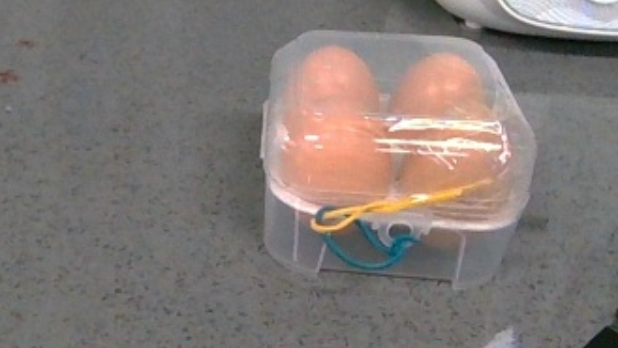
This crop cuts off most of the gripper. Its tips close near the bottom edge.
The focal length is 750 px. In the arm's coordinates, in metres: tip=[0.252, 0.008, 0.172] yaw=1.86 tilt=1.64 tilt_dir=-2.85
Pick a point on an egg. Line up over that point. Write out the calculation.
Egg: pixel (440, 81)
Going straight down, the gripper lands: below the image
Offset right in the image: about 0.084 m
Offset up in the image: about 0.210 m
Image right, in the arm's axes = (cos(yaw), sin(yaw)) = (cos(1.86), sin(1.86)) = (-0.285, 0.958)
Image up, in the arm's axes = (-sin(yaw), cos(yaw)) = (-0.958, -0.285)
Move = offset right * image right + offset up * image up = 0.084 * (-0.285, 0.958) + 0.210 * (-0.958, -0.285) = (-0.225, 0.021) m
Target = tip + move = (0.252, 0.008) + (-0.225, 0.021) = (0.027, 0.029) m
Distance to move = sqrt((-0.225)^2 + 0.021^2) = 0.226 m
Lined up before the move (within 0.02 m)? 0.226 >= 0.02, so no
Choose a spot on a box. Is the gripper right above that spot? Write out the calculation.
Box: pixel (395, 142)
Going straight down, the gripper lands: below the image
Offset right in the image: about 0.056 m
Offset up in the image: about 0.164 m
Image right, in the arm's axes = (cos(yaw), sin(yaw)) = (cos(1.86), sin(1.86)) = (-0.285, 0.958)
Image up, in the arm's axes = (-sin(yaw), cos(yaw)) = (-0.958, -0.285)
Move = offset right * image right + offset up * image up = 0.056 * (-0.285, 0.958) + 0.164 * (-0.958, -0.285) = (-0.173, 0.007) m
Target = tip + move = (0.252, 0.008) + (-0.173, 0.007) = (0.079, 0.015) m
Distance to move = sqrt((-0.173)^2 + 0.007^2) = 0.173 m
Lined up (within 0.02 m)? 0.173 >= 0.02, so no
